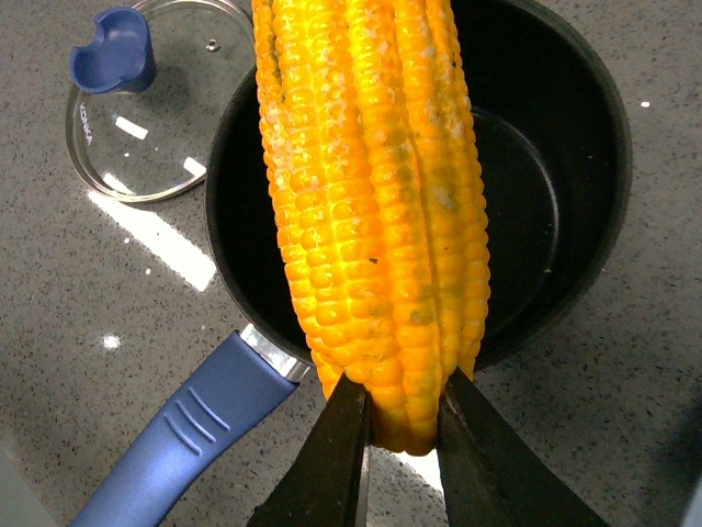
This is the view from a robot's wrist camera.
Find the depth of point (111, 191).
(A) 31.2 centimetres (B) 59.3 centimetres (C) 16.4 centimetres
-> A
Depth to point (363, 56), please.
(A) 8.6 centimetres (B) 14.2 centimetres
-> A
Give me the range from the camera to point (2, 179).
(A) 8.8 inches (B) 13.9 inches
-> B
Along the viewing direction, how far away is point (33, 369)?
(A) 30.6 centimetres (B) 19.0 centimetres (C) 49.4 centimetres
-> A
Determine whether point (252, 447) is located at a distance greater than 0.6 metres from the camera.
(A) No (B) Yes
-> A
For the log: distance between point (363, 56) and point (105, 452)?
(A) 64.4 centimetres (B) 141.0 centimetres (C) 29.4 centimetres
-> C
